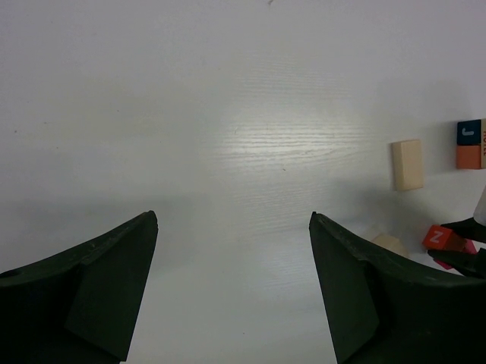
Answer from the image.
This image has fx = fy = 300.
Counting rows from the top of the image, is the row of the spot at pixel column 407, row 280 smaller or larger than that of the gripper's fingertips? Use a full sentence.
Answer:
The row number is larger for the spot at pixel column 407, row 280.
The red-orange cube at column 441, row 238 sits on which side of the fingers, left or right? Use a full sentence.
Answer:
The red-orange cube at column 441, row 238 is positioned to the gripper's right.
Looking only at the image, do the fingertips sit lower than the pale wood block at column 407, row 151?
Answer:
Yes.
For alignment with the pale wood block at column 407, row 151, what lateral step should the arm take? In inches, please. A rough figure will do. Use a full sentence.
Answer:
The lateral move that lines the hand up with the pale wood block at column 407, row 151 is 8 in right.
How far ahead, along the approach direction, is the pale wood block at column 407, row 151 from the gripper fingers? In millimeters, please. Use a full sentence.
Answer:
Counting only the direction the gripper points, the pale wood block at column 407, row 151 is ahead of the jaw tips by 172 mm.
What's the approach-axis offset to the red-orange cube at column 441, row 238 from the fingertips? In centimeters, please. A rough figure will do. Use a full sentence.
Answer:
The fingertips would draw level with the red-orange cube at column 441, row 238 after a forward move of 10 cm.
